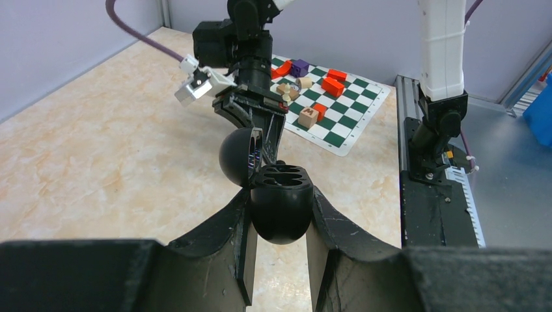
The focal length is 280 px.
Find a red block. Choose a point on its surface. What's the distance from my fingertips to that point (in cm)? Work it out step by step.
Where the fingertips would meet: at (280, 192), depth ≈ 14.9 cm
Red block: at (334, 88), depth ≈ 68.9 cm
Forward = object depth - fingertip depth = 68.9 - 14.9 = 54.0 cm
Right of the fingertips ≈ 13.2 cm
Down from the fingertips ≈ -18.6 cm
Distance = √(forward² + right² + down²) = √(54.0² + 13.2² + (-18.6)²) = 58.6 cm
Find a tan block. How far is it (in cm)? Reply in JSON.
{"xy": [309, 114], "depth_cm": 58.0}
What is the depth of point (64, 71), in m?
0.610
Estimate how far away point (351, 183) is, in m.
0.501
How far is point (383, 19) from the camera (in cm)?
72.2
